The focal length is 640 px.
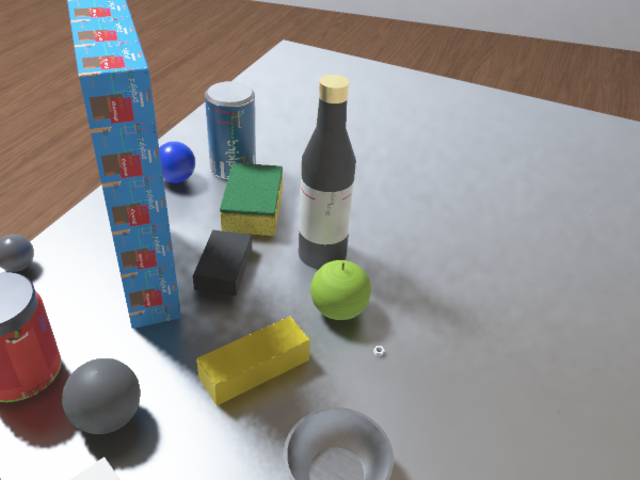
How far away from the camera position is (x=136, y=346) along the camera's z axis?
2.169 feet

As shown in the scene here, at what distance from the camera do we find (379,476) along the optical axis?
0.545 metres

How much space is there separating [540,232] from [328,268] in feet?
1.075

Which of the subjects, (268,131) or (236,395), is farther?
(268,131)

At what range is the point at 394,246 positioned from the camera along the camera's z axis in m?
0.802

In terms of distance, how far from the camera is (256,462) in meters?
0.568

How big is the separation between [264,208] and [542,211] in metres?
0.387

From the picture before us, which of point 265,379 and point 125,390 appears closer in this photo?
point 125,390

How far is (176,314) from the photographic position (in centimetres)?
68.6

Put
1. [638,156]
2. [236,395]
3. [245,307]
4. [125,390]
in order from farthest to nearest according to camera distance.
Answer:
[638,156], [245,307], [236,395], [125,390]

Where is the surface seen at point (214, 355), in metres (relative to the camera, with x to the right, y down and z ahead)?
(-0.102, 0.112, 0.615)

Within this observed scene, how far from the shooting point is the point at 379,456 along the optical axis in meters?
0.558

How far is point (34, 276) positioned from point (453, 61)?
238.8cm

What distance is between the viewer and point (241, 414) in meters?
0.605

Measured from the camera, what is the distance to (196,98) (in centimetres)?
240.3

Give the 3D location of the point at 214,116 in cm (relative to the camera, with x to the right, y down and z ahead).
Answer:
(-13.8, -16.1, 83.1)

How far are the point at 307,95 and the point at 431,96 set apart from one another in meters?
0.219

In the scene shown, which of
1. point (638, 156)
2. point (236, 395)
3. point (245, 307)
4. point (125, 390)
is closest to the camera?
point (125, 390)

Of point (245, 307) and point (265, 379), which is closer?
point (265, 379)

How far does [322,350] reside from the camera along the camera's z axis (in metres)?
0.669

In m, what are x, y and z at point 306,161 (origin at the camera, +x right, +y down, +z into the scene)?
(-0.014, -0.084, 0.683)

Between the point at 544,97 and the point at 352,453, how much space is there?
90.49 inches

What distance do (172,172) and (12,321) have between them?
34.9 centimetres
